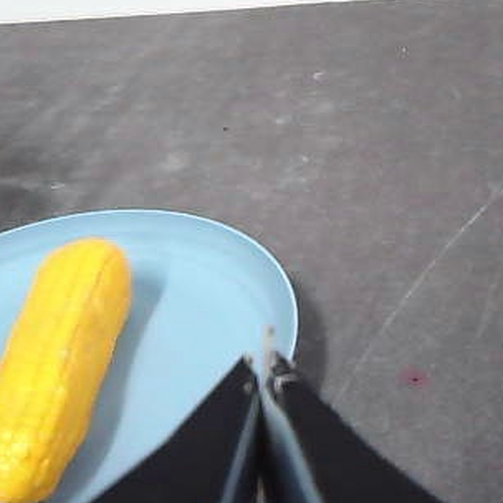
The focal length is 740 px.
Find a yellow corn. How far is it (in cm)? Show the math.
Position in the image: (35, 417)
Opposite edges: (5, 354), (98, 388)
Size in the image = sqrt((98 - 5)^2 + (388 - 354)^2) = 99 px
Actual size: about 3.7 cm
Distance from the camera = focal length * actual size / size in the image = 740 * 3.7 / 99 = 27.7 cm
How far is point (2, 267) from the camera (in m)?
0.38
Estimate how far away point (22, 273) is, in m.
0.38
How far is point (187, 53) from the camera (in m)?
0.67
